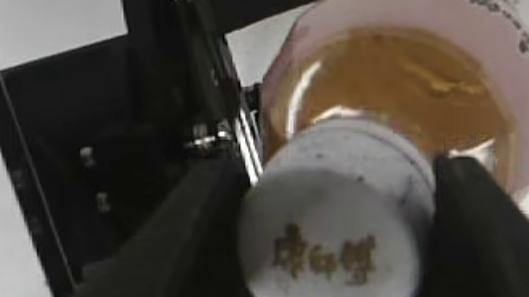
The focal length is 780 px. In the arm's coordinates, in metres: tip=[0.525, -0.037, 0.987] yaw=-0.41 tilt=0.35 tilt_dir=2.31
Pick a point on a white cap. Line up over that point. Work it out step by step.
White cap: pixel (334, 251)
Going straight down, the gripper lands at: (337, 218)
Gap right in the image ≈ 0.004 m
Gap up in the image ≈ 0.003 m
Image right, in the arm's axes = (cos(yaw), sin(yaw)) = (cos(-0.41), sin(-0.41)) = (0.917, -0.399)
Image up, in the arm's axes = (-sin(yaw), cos(yaw)) = (0.399, 0.917)
Move = gap right · image right + gap up · image up = 0.004 · (0.917, -0.399) + 0.003 · (0.399, 0.917) = (0.005, 0.001) m
New position = tip + move = (0.525, -0.037) + (0.005, 0.001) = (0.530, -0.036) m
Length of the move = √(0.005² + 0.001²) = 0.005 m
Lined up before moving (within 0.02 m)? 0.005 < 0.02, so yes
